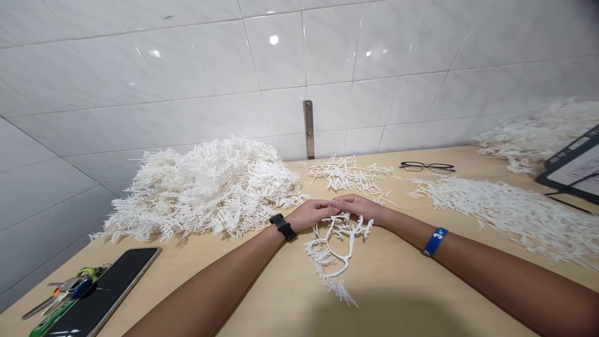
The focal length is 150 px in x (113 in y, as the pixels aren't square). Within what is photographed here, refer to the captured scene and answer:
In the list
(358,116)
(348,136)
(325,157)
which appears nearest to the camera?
(358,116)

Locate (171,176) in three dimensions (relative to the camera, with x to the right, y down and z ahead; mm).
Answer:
(-319, 22, 391)

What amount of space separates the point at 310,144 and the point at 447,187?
464 mm

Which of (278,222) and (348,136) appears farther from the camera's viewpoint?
(348,136)

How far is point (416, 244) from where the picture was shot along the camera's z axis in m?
0.28

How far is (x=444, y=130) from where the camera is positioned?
60.7cm

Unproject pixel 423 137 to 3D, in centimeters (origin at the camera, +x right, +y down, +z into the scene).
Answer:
(56.0, -18.9, 63.3)

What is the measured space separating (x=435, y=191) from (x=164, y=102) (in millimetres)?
907

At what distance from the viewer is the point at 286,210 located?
0.40 m

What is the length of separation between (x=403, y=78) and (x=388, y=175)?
414mm

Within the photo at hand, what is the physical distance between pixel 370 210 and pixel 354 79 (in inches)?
20.61

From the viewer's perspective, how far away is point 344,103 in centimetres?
52.5

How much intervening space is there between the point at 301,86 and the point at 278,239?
0.58m

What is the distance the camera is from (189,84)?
0.46 metres

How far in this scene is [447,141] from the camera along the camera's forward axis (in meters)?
0.65

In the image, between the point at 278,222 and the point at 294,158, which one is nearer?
the point at 278,222

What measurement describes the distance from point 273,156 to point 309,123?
0.23 metres

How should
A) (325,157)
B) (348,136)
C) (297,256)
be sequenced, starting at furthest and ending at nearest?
1. (325,157)
2. (348,136)
3. (297,256)

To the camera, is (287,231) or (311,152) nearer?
(287,231)

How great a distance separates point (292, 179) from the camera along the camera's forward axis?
1.377 feet

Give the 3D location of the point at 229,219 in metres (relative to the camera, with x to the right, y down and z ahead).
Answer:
(-0.142, 0.146, 0.333)

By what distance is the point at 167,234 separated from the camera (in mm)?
296

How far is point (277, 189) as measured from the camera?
15.88 inches
